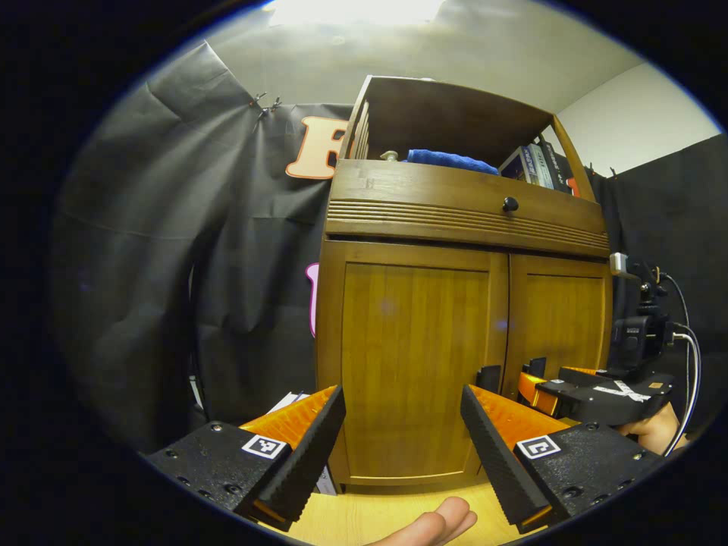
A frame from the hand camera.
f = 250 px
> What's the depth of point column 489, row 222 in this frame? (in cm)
~31.8 cm
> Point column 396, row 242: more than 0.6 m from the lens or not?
no
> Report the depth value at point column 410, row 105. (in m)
~0.535 m
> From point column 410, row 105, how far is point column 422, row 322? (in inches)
~26.2 in
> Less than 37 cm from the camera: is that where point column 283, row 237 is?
no
